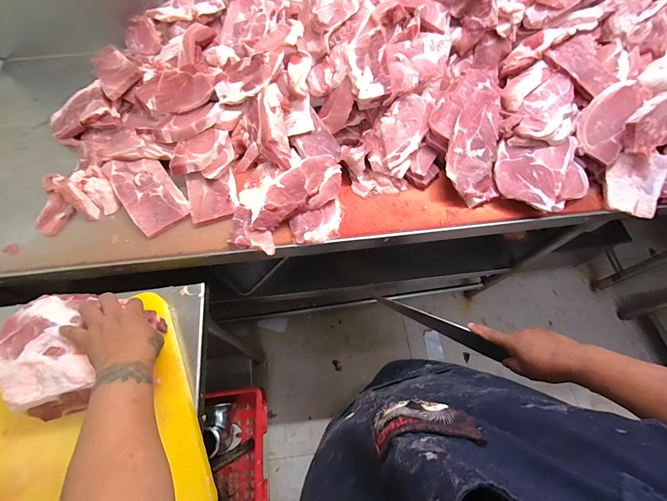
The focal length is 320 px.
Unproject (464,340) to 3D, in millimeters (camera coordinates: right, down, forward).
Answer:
(255, 174, 631)

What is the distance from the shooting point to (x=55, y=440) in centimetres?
49.5

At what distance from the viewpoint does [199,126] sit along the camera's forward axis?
67.7 centimetres

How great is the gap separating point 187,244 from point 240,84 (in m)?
0.355

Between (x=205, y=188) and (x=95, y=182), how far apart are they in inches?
8.66

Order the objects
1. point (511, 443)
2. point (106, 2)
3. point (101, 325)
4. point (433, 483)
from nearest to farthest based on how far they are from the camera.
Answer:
point (433, 483), point (511, 443), point (101, 325), point (106, 2)

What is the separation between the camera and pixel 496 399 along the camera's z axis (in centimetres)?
31.4

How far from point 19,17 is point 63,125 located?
1.234ft

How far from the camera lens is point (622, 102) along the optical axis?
609mm

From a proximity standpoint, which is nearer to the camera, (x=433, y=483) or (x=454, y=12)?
(x=433, y=483)

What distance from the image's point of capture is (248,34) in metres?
0.714

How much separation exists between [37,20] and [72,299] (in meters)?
0.803

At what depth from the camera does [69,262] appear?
0.631m

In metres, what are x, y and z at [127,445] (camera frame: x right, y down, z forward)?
(-0.212, 0.200, 0.330)

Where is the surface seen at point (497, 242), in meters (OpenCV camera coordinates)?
(0.568, -0.029, 1.116)

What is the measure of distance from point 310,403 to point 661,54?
55.21 inches

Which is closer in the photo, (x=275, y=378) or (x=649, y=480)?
(x=649, y=480)

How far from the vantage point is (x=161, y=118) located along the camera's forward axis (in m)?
0.699

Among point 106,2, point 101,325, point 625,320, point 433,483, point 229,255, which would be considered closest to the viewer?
point 433,483

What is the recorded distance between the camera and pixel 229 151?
2.255 feet

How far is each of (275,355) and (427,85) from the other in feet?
3.455

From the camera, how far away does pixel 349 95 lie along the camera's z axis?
0.647m

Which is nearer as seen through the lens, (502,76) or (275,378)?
(502,76)
